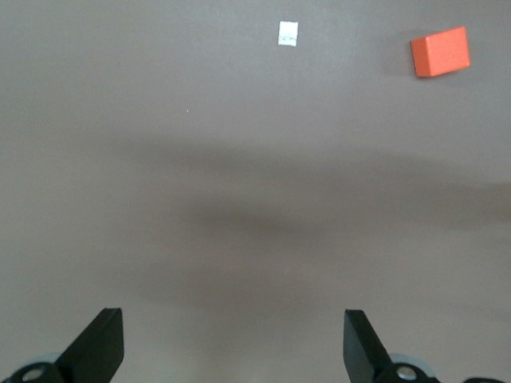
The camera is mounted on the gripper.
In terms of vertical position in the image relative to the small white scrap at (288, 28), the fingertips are further down.
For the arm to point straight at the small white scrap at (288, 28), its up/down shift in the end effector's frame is 22.7 centimeters up.
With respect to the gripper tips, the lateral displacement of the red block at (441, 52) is 23.5 centimeters right.
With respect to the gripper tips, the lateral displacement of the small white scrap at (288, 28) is 5.0 centimeters right.
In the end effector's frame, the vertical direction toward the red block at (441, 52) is up.
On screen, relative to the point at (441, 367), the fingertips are higher.
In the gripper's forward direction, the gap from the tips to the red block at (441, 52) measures 31.1 centimeters.
